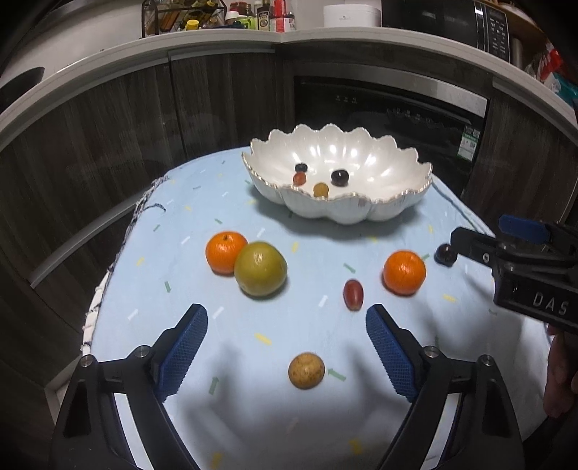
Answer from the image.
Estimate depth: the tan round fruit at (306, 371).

About 5 in

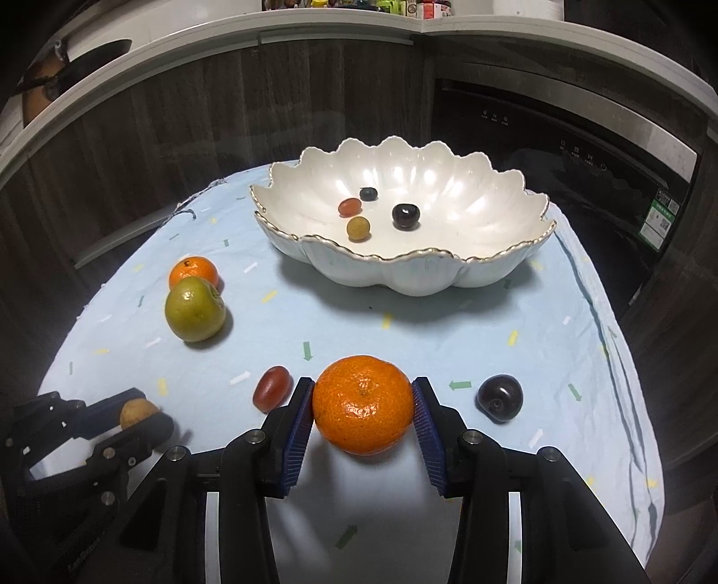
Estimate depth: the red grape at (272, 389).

About 6 in

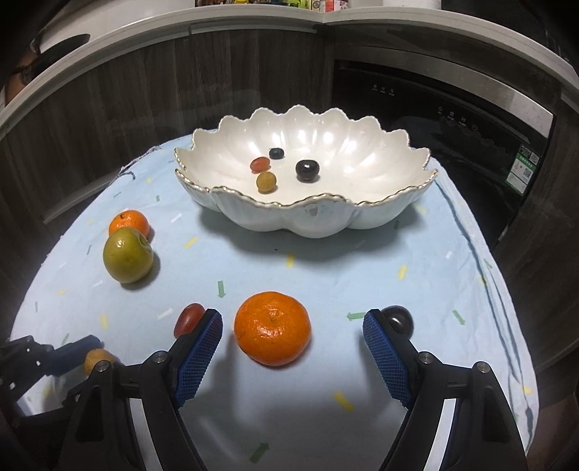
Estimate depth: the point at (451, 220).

About 9 in

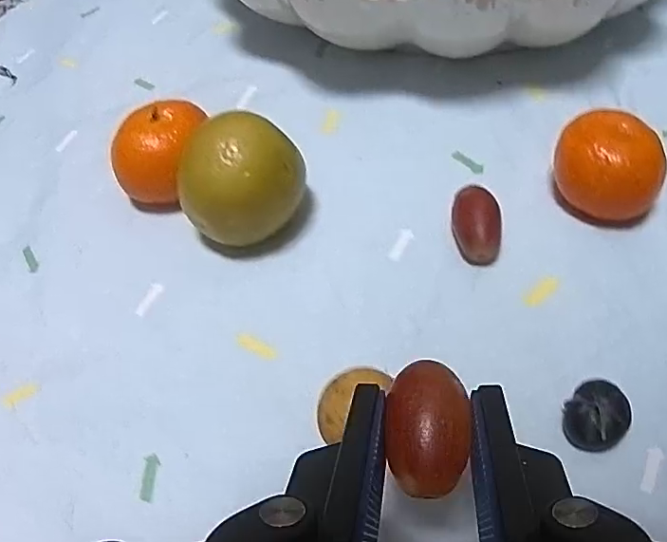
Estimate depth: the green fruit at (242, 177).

About 8 in

